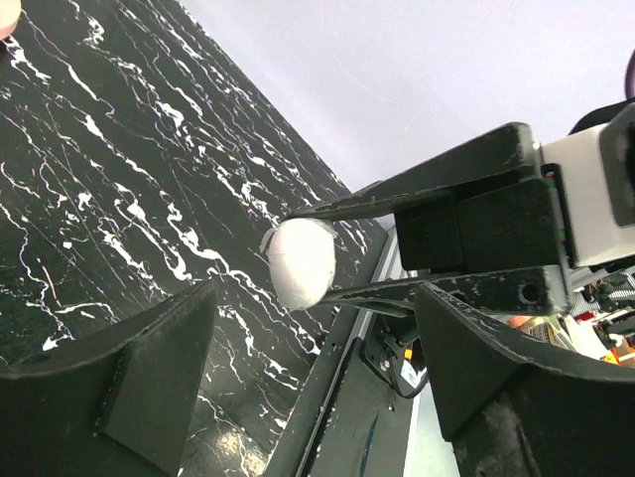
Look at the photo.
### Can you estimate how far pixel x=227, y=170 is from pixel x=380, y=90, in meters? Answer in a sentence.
My estimate is 0.36 metres.

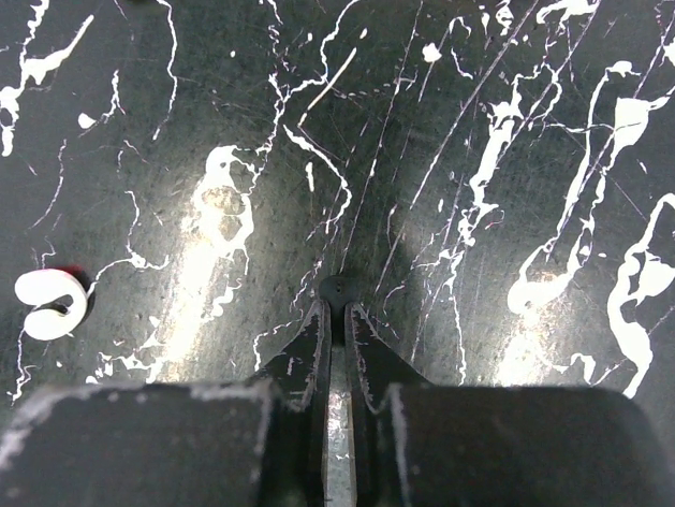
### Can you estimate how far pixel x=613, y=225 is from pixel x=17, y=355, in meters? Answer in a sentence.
My estimate is 0.25 metres.

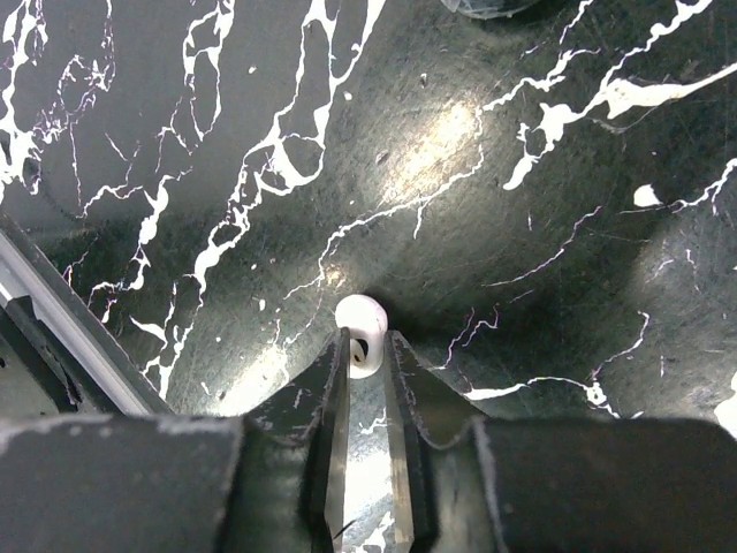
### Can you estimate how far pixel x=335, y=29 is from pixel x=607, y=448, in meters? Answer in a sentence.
My estimate is 0.15 metres.

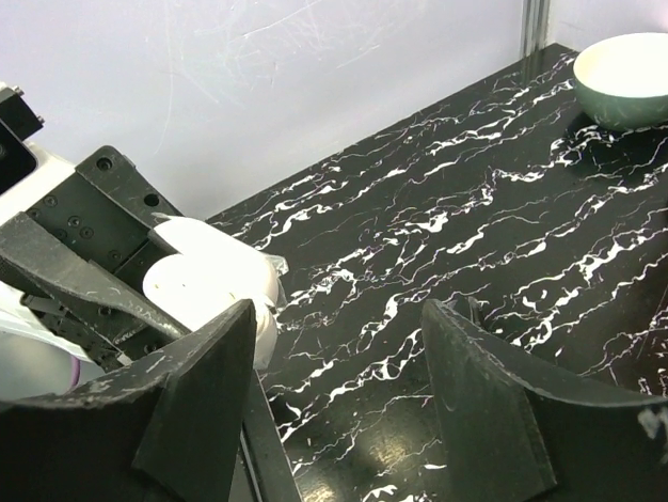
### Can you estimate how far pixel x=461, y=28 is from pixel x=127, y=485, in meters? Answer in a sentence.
My estimate is 0.80 metres.

